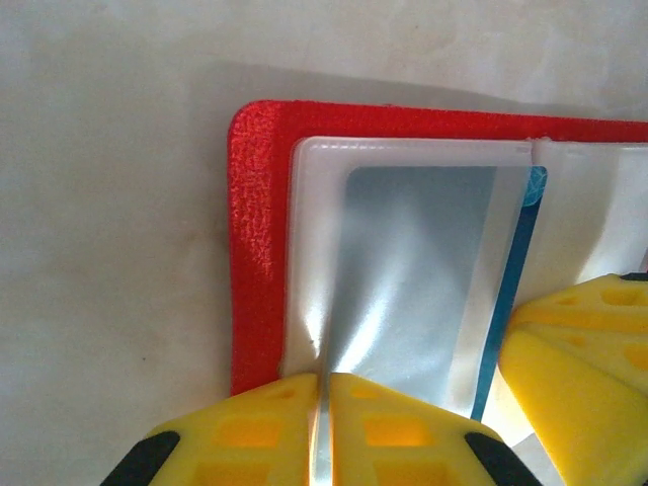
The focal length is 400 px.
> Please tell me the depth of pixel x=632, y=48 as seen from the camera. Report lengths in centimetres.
10.9 centimetres.
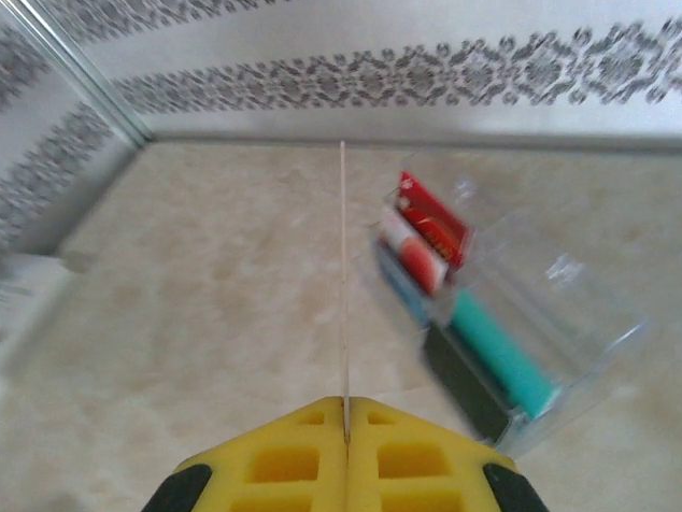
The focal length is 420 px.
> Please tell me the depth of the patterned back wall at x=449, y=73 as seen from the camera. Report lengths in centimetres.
42.5 centimetres.
